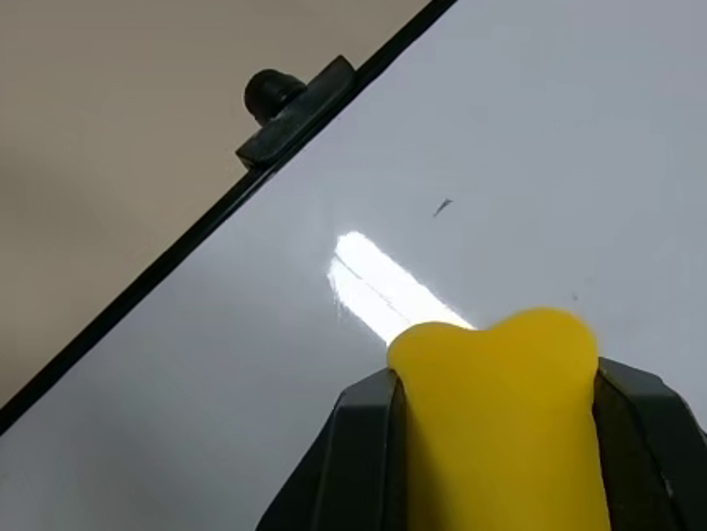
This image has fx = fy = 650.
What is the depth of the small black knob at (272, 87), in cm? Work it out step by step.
Actual size ≈ 1.2 cm
Endpoints: (249, 109), (288, 74)
Size in the image = √((288 − 249)² + (109 − 74)²) = 52 px
Distance = focal length × actual size ÷ size in the image = 650 × 1.2 ÷ 52 = 15.0 cm
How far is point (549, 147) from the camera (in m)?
0.133
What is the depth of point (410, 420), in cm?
9.5
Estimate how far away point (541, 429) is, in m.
0.092
